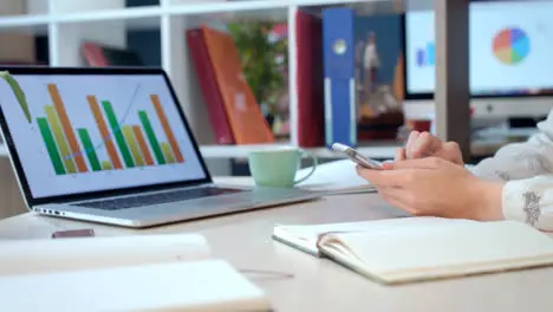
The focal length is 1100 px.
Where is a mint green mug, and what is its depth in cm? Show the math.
Location: (278, 166)
Edge pixels: (249, 168), (317, 163)
Size in the image = sqrt((317 - 249)^2 + (168 - 163)^2) = 68 px
True size: about 11.2 cm
Depth = focal length * true size / size in the image = 1100 * 11.2 / 68 = 181.2 cm
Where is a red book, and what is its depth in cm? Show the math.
Location: (310, 80)
Edge pixels: (307, 13), (312, 147)
Size in the image = sqrt((312 - 307)^2 + (147 - 13)^2) = 134 px
True size: about 29.8 cm
Depth = focal length * true size / size in the image = 1100 * 29.8 / 134 = 244.6 cm
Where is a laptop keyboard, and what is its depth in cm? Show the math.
Location: (156, 199)
Edge pixels: (75, 205), (242, 190)
Size in the image = sqrt((242 - 75)^2 + (205 - 190)^2) = 168 px
True size: about 25.8 cm
Depth = focal length * true size / size in the image = 1100 * 25.8 / 168 = 168.9 cm
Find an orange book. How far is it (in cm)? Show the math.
Location: (236, 90)
Edge pixels: (212, 28), (257, 143)
Size in the image = sqrt((257 - 212)^2 + (143 - 28)^2) = 123 px
True size: about 29.6 cm
Depth = focal length * true size / size in the image = 1100 * 29.6 / 123 = 264.7 cm
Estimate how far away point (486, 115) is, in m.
2.87
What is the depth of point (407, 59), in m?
2.93
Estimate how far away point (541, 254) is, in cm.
132.7
